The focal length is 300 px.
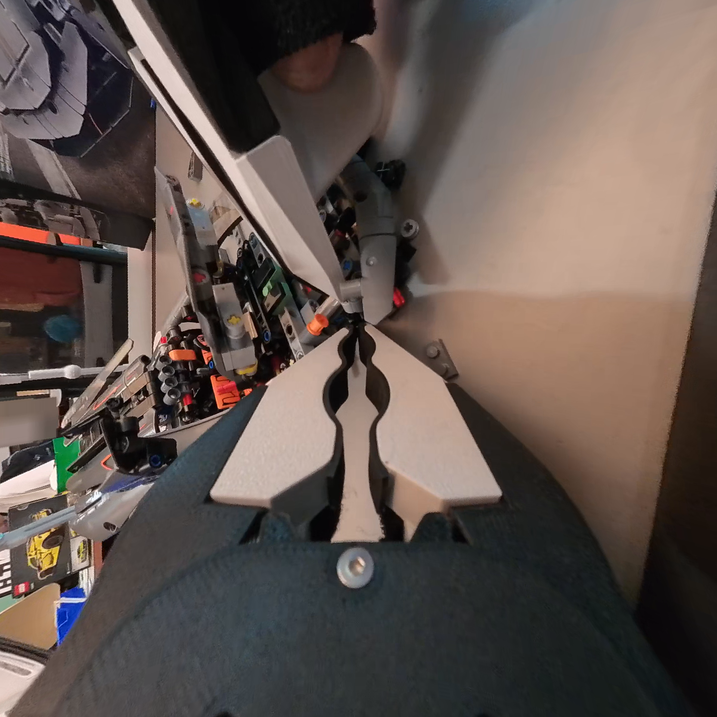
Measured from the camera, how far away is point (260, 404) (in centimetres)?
8.7

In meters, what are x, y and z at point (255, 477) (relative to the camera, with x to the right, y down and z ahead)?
(-0.023, 0.027, 0.068)

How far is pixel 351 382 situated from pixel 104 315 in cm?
128.0

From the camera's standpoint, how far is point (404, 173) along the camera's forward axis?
13.5cm

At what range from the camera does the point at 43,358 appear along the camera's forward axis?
0.962 m

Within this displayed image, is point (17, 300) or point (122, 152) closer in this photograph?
point (122, 152)

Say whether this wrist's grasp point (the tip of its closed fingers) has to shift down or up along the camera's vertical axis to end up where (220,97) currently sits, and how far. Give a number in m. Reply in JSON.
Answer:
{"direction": "up", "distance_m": 0.045}

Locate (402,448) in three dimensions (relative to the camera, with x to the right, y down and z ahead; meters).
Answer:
(0.011, 0.022, 0.074)

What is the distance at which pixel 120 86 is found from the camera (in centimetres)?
35.9

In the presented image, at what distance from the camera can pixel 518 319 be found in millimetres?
105

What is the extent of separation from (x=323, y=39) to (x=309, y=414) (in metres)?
0.098

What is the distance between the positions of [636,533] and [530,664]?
0.073 meters

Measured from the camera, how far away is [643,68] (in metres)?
0.082

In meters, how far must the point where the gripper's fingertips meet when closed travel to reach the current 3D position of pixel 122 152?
0.431

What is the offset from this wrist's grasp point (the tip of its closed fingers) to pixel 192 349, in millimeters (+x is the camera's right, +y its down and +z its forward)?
(-112, 10, 51)

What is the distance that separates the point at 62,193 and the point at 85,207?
0.023 metres

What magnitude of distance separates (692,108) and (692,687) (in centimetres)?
13.9

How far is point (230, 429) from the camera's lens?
0.079 meters

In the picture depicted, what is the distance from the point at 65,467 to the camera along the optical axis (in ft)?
4.855

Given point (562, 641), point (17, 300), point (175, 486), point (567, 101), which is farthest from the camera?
point (17, 300)

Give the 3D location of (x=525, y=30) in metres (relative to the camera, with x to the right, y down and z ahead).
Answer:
(0.056, -0.110, 0.101)

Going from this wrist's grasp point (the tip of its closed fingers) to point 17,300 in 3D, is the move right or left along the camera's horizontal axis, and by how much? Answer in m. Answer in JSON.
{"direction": "left", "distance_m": 1.032}

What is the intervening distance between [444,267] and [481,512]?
93 mm

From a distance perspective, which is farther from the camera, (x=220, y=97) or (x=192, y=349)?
(x=192, y=349)

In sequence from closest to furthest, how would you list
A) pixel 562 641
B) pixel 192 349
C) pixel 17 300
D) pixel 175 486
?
pixel 562 641, pixel 175 486, pixel 192 349, pixel 17 300

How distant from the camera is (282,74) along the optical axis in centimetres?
8.3

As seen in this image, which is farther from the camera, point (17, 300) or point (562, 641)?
point (17, 300)
